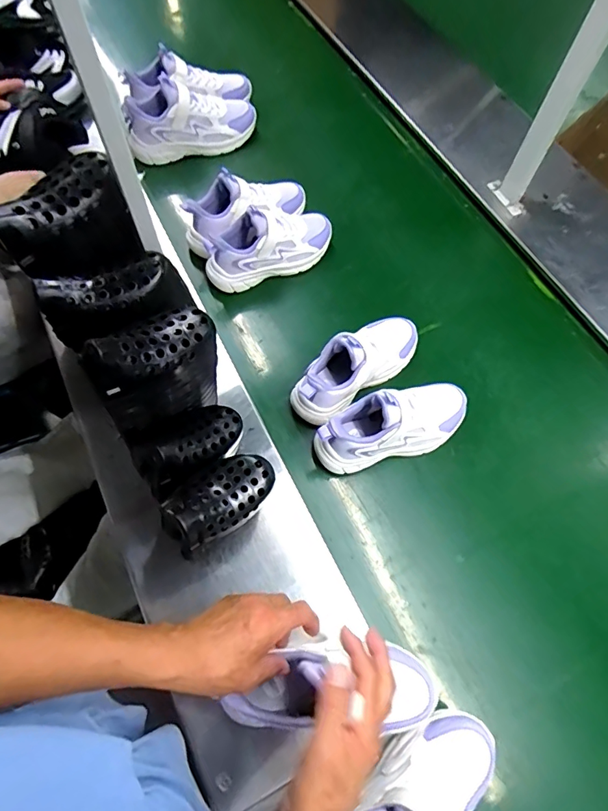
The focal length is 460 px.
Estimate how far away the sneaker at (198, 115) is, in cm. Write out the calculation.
Edges: (124, 118), (256, 118)
Actual span across the view ~ 26.1 cm
Span in the image = 256 - 124 = 132 px
Distance from the camera = focal length * actual span / span in the image = 460 * 26.1 / 132 = 91.0 cm
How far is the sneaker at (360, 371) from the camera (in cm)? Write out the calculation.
Edges: (291, 405), (413, 323)
Actual span across the view ~ 22.2 cm
Span in the image = sqrt((413 - 291)**2 + (405 - 323)**2) = 147 px
Distance from the camera = focal length * actual span / span in the image = 460 * 22.2 / 147 = 69.5 cm
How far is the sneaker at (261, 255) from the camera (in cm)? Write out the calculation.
Edges: (205, 264), (331, 223)
Actual span across the view ~ 22.5 cm
Span in the image = sqrt((331 - 205)**2 + (264 - 223)**2) = 133 px
Distance from the camera = focal length * actual span / span in the image = 460 * 22.5 / 133 = 77.8 cm
